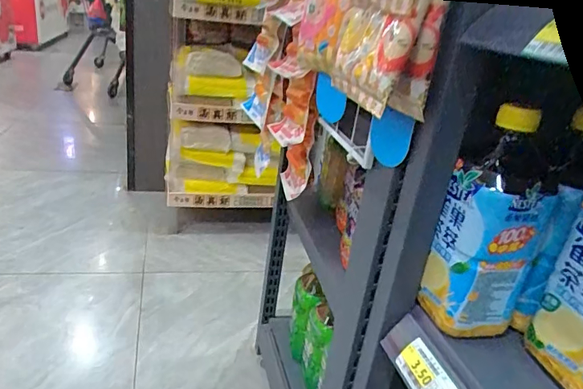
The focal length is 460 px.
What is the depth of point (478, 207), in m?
0.385
